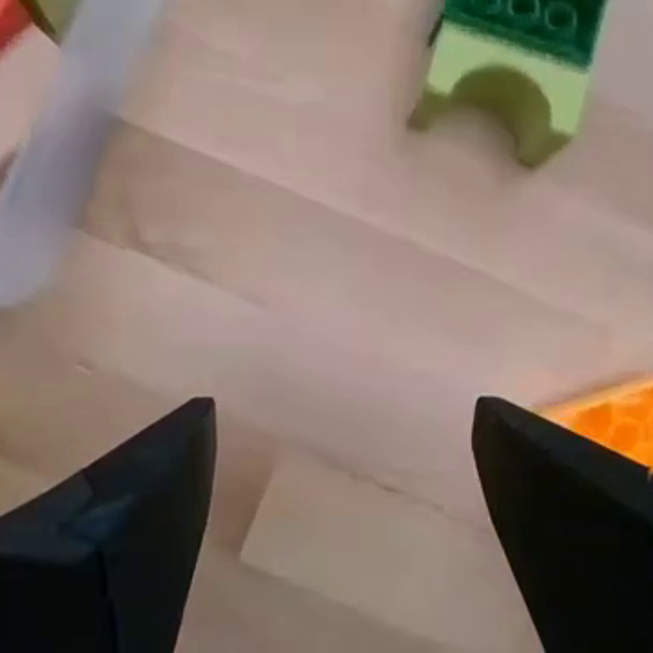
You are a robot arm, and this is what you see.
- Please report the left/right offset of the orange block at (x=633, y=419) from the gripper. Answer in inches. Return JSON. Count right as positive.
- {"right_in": 4.4}
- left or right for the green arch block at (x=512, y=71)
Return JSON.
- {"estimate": "right"}
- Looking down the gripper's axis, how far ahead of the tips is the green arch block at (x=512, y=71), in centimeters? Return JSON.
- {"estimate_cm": 15.2}
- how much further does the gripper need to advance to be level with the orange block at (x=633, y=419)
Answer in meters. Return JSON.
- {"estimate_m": 0.095}
